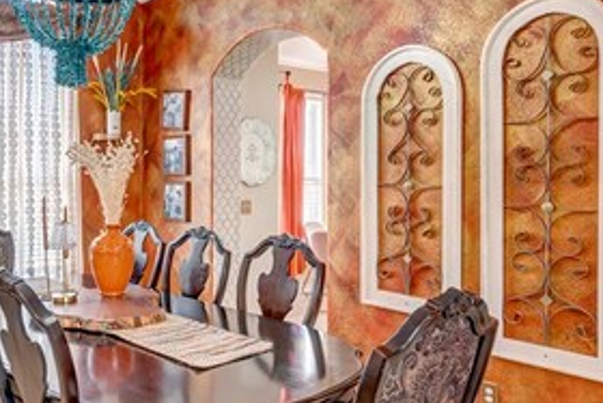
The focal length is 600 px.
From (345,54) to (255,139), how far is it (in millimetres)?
1550

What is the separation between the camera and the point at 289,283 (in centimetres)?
274

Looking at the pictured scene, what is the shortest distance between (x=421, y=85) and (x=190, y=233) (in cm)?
148

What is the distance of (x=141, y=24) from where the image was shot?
5.09 m

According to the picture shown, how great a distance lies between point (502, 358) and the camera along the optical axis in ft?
10.4

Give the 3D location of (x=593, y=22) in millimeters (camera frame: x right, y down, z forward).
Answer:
(1211, -768, 2831)

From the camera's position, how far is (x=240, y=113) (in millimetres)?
4826

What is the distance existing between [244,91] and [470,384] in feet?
11.9

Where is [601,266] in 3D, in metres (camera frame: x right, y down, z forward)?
(1.25, 0.27, 2.85)

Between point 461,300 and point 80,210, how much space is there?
3.86m

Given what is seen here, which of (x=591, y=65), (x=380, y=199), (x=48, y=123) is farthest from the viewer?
(x=48, y=123)

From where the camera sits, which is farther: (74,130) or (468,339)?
(74,130)

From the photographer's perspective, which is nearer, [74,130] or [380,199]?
[380,199]

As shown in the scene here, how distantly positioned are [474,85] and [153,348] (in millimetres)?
2080

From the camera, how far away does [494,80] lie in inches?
123

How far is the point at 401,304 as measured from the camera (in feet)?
11.6

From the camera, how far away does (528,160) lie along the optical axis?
3.05m

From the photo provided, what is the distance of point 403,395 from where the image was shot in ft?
4.61

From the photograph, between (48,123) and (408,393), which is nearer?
(408,393)

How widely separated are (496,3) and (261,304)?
1841 mm

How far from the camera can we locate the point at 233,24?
4425 mm

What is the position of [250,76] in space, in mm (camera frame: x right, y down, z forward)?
(-443, -1020, 4900)

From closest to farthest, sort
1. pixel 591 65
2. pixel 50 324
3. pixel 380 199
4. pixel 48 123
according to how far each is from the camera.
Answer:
pixel 50 324 → pixel 591 65 → pixel 380 199 → pixel 48 123
